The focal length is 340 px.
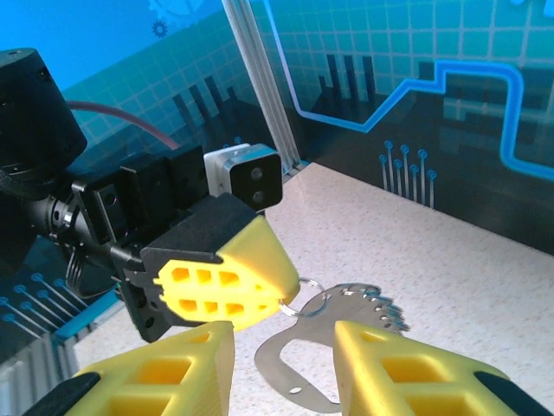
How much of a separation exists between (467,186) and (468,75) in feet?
0.63

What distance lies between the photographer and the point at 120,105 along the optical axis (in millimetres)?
676

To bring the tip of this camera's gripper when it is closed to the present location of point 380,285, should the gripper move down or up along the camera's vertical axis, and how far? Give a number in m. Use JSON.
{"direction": "down", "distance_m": 0.093}

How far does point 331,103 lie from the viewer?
72.0cm

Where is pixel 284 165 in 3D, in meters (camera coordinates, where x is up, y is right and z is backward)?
(0.130, 0.017, -0.973)

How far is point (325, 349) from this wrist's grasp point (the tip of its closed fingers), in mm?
476

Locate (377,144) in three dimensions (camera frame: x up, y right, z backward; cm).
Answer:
(13.6, 20.1, -68.4)

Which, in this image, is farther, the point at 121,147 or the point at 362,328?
the point at 121,147

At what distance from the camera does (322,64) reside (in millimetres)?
669

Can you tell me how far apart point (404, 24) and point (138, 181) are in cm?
48.5

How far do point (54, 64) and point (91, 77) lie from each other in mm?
58

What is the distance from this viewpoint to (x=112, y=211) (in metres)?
0.16

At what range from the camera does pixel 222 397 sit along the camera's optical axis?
7.8 cm

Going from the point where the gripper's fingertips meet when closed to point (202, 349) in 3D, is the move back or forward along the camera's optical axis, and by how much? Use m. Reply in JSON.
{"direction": "back", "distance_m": 0.020}

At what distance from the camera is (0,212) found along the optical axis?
0.694 ft

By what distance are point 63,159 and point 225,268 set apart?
0.414 ft

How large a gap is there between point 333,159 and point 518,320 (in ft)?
1.65

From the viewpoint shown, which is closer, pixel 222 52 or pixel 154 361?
pixel 154 361

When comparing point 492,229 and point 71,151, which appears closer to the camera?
point 71,151

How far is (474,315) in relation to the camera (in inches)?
19.51

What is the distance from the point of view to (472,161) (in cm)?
53.8

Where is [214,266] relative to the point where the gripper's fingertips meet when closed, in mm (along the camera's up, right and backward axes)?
(10, -30, -57)

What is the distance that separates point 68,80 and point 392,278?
26.74 inches

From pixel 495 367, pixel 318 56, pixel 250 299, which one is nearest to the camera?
pixel 250 299

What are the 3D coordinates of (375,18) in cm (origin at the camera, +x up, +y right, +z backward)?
(29.9, 15.0, -52.1)

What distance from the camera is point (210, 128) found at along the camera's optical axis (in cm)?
81.3

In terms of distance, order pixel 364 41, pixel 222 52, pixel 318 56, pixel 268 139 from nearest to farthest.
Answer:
pixel 364 41
pixel 318 56
pixel 222 52
pixel 268 139
